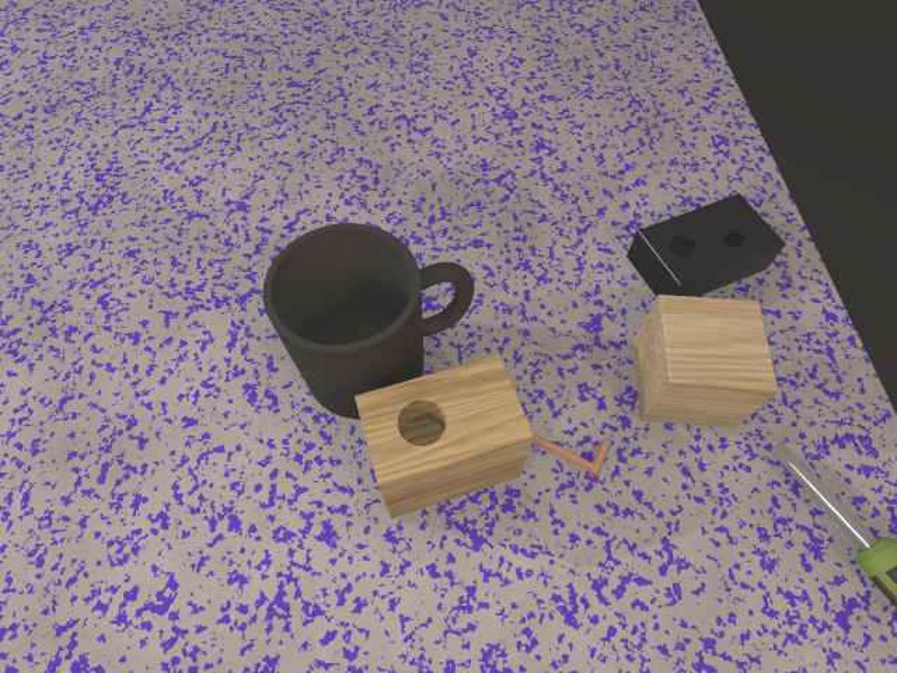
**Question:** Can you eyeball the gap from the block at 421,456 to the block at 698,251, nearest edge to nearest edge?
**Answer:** ~12.2 centimeters

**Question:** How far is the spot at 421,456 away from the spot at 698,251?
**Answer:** ~20.7 centimeters

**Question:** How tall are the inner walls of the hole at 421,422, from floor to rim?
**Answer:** ~2.2 centimeters

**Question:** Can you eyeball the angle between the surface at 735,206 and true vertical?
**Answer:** ~90 degrees

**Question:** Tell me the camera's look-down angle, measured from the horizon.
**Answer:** ~60 degrees

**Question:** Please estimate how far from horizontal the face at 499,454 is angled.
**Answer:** ~90 degrees

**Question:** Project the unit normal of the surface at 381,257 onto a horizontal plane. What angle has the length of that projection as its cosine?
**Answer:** ~1 degree

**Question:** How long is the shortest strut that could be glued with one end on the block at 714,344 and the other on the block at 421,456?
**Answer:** ~7.2 centimeters

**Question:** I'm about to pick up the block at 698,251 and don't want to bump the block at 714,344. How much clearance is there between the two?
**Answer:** ~2.3 centimeters

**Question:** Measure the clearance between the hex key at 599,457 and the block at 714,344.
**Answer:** ~2.3 centimeters

